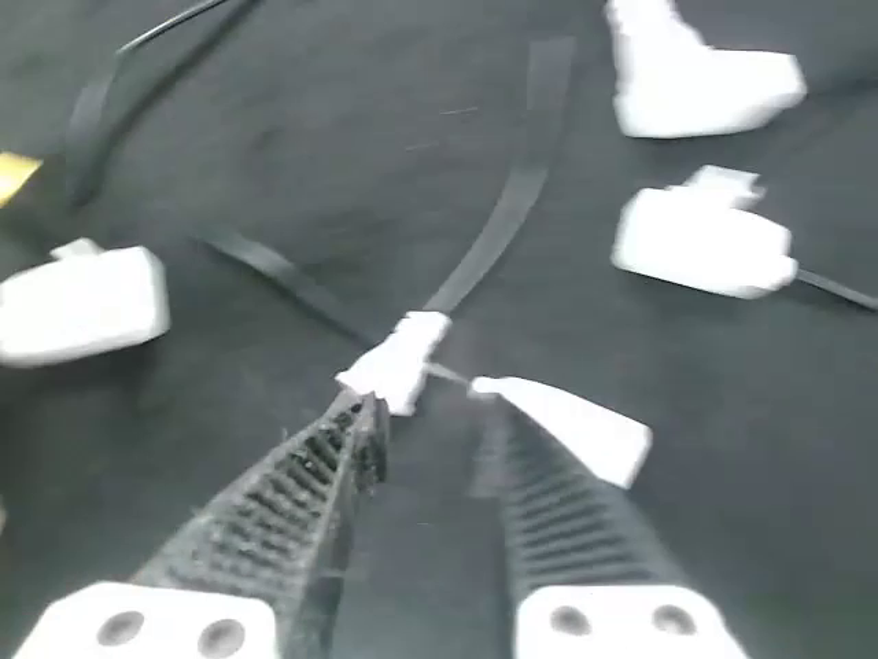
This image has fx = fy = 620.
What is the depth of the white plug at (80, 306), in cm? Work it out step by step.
True span ≈ 4.3 cm
Endpoints: (71, 245), (87, 354)
Span in pixels = sqrt((87 - 71)^2 + (354 - 245)^2) = 110 px
Depth = focal length * true span / span in pixels = 620 * 4.3 / 110 = 24.2 cm
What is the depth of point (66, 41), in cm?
25.2
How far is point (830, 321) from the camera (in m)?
0.243
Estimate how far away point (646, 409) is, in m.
0.234
